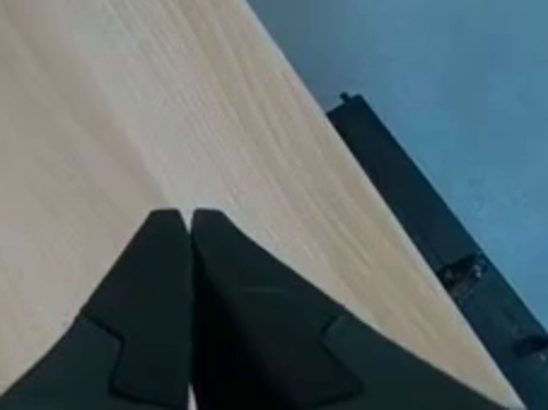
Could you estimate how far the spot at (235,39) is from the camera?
approximately 38cm
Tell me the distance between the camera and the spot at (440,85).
approximately 163cm
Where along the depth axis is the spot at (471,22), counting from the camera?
approximately 170cm
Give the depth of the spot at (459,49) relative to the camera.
approximately 167cm
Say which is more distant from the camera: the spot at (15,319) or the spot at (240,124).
the spot at (240,124)
